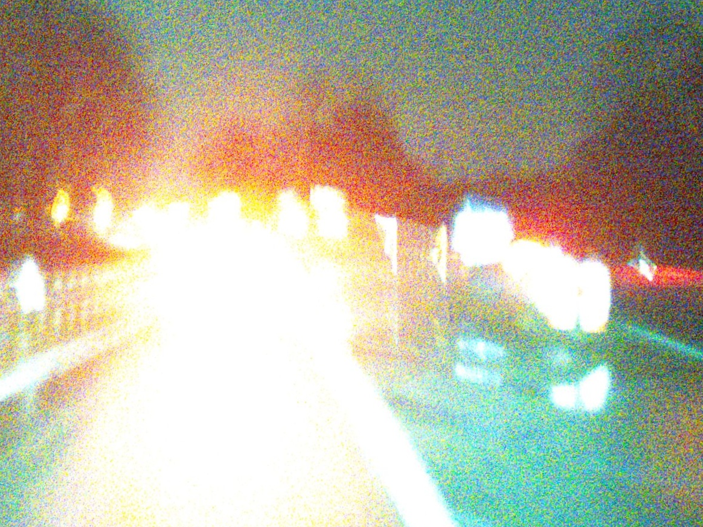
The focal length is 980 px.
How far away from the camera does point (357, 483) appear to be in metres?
6.63

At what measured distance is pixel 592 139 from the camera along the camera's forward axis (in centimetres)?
1858

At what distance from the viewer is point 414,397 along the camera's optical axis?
10.2 meters

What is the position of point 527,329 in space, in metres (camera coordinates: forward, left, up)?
(21.14, -3.75, -1.35)

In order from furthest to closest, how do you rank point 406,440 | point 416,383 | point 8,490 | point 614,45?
point 614,45
point 416,383
point 406,440
point 8,490

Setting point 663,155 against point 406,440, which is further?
point 663,155

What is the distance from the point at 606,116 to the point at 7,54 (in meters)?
19.4

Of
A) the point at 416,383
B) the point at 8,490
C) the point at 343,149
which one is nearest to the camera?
the point at 8,490

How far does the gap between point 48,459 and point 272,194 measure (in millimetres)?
64868

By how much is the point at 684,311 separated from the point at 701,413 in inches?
324

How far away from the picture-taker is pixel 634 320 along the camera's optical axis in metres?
18.6

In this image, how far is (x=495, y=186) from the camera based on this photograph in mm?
32994

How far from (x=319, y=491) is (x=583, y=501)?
1699 mm

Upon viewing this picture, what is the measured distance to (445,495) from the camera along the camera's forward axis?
246 inches

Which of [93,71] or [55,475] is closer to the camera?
[55,475]

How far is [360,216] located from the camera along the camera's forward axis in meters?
62.8

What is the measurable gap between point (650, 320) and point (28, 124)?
20230 millimetres

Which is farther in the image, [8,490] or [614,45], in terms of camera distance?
[614,45]

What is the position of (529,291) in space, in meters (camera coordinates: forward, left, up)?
(21.22, -3.80, -0.57)

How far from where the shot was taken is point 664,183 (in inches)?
721

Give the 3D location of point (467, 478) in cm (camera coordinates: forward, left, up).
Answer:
(673, -79, -139)

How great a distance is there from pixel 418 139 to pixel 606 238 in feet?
49.1

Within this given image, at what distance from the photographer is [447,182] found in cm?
3301
